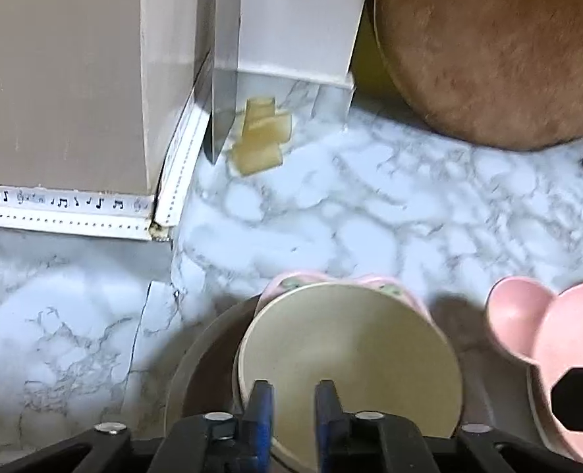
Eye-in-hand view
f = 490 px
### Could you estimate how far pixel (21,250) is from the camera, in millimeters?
339

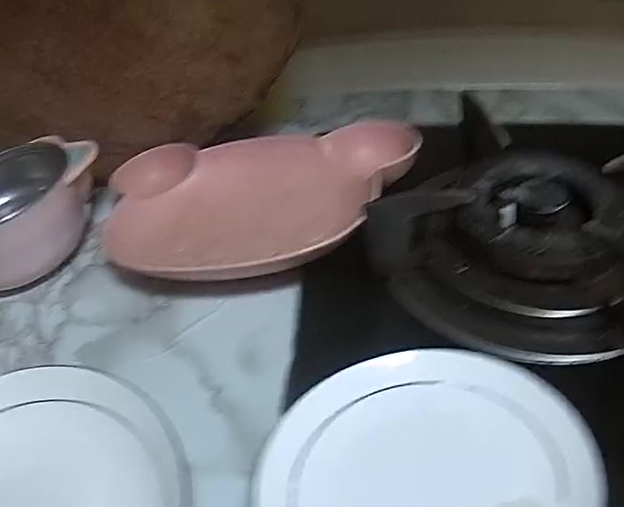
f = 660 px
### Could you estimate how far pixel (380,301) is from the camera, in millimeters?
395

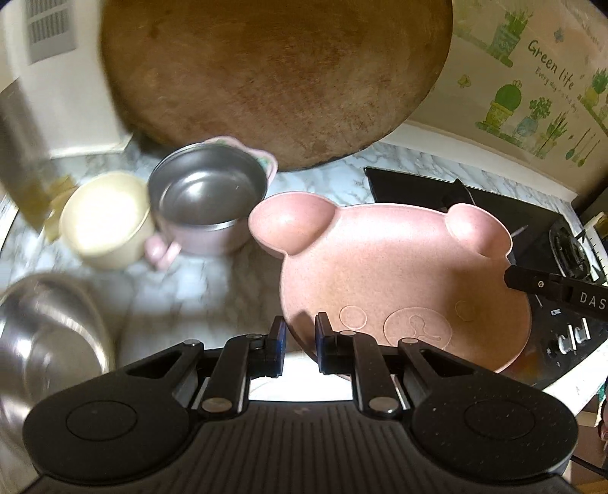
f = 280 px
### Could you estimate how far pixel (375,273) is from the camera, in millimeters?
212

